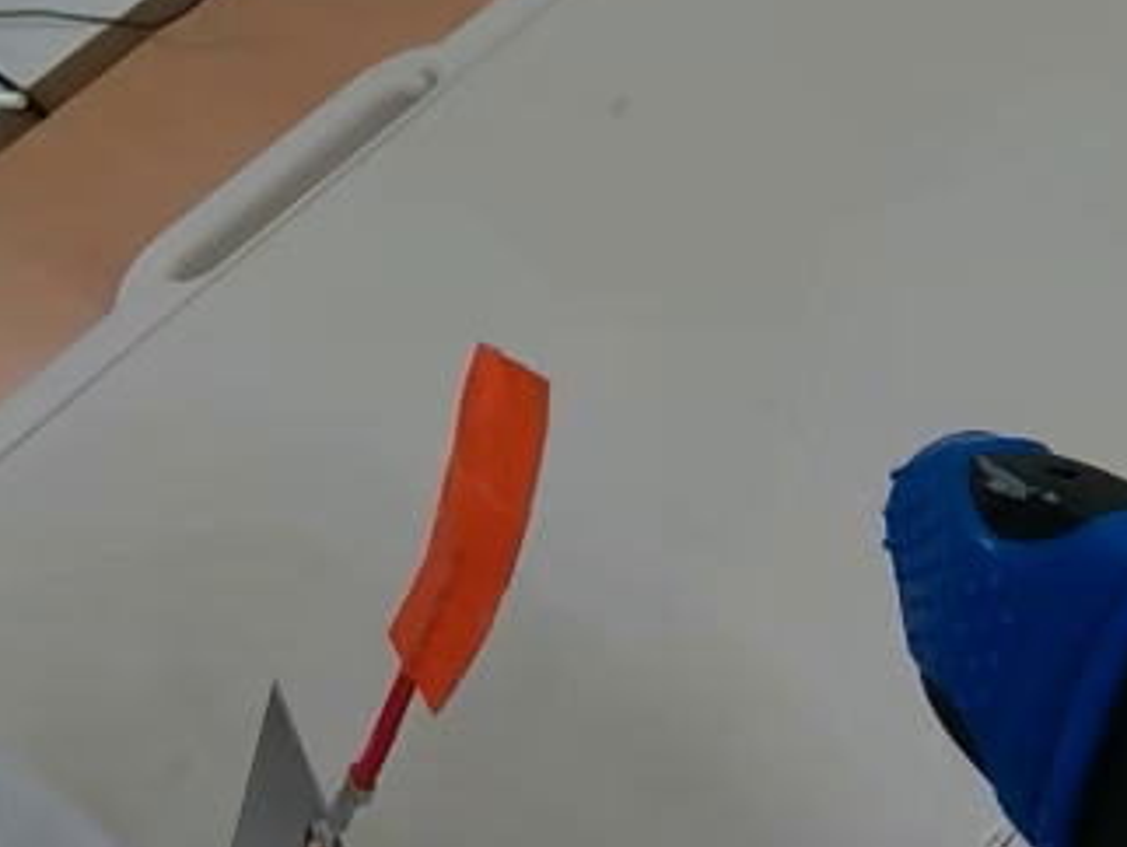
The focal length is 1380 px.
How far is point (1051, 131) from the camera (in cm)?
34.8
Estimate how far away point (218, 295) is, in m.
0.393
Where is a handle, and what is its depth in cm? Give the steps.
Pixel: (379, 96)
Endpoints: (121, 307), (431, 56)
Span in the image = sqrt((431 - 121)^2 + (307 - 56)^2) = 399 px
Real span: about 12.5 cm
Depth = focal length * real span / span in the image = 1380 * 12.5 / 399 = 43.2 cm
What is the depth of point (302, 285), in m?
0.386
